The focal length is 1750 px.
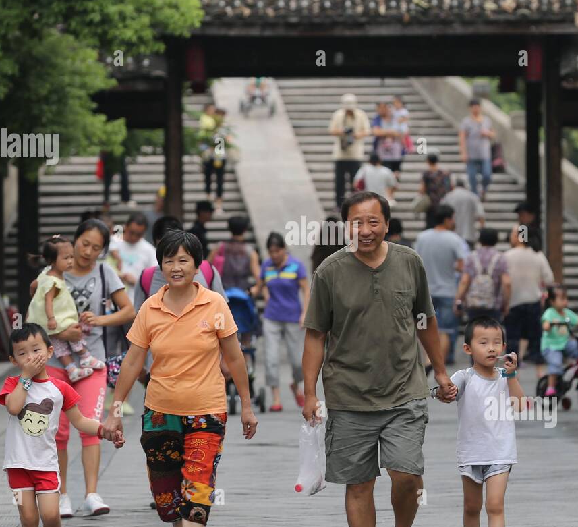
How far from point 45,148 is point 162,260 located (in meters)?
12.0

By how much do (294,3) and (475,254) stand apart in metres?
5.23

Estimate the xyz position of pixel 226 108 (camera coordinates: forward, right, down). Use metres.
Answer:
(39.38, -1.41, -3.47)

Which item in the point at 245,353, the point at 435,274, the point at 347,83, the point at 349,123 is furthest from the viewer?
the point at 347,83

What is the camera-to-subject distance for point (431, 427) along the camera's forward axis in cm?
1532

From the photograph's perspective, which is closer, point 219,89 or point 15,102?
point 15,102

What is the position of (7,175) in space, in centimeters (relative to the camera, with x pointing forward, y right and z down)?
(2210, -354, -110)

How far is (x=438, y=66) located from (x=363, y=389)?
1523 cm

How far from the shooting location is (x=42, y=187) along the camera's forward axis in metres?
33.2

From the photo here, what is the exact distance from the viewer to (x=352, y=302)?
811 centimetres

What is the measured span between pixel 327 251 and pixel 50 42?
160 inches

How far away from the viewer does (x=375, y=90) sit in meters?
39.0

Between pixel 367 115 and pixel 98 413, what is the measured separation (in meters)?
26.0

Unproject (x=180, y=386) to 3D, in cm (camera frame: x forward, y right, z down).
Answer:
(833, -52, 59)

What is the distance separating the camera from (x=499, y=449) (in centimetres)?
838

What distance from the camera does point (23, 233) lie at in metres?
23.7

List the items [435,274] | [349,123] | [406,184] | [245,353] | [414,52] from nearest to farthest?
1. [245,353]
2. [435,274]
3. [414,52]
4. [349,123]
5. [406,184]

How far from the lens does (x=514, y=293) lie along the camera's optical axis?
18084 millimetres

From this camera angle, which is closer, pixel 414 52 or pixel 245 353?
pixel 245 353

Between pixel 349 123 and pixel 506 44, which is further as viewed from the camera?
pixel 349 123

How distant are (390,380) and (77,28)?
33.5 feet

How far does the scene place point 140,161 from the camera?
3532 cm

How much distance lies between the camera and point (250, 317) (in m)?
16.0
